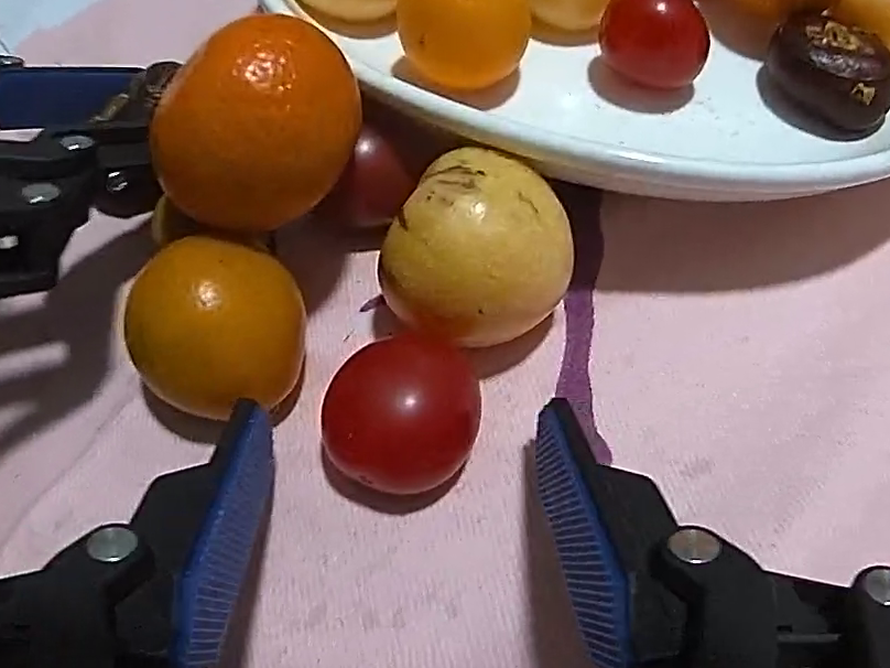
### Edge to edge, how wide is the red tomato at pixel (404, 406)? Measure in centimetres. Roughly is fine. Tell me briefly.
About 3 centimeters.

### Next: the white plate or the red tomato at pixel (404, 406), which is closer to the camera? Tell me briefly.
I'd say the red tomato.

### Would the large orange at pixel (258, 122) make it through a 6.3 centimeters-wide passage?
Yes.

